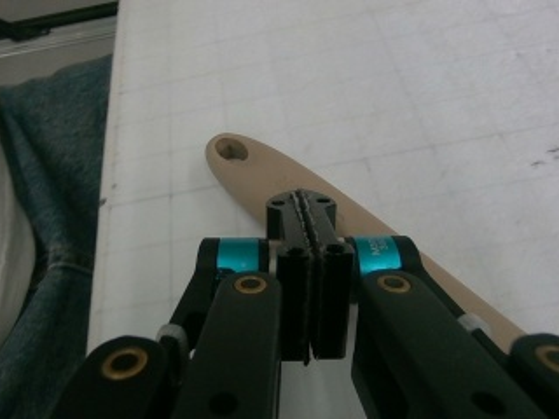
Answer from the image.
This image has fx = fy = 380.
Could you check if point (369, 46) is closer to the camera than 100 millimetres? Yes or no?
No.
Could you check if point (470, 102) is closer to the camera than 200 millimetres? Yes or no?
Yes.
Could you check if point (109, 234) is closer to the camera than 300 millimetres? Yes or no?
Yes.
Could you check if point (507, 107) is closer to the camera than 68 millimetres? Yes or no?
No.
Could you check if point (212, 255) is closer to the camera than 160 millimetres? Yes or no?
Yes.
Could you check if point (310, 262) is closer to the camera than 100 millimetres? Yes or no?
Yes.
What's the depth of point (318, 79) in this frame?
Roughly 158 millimetres.
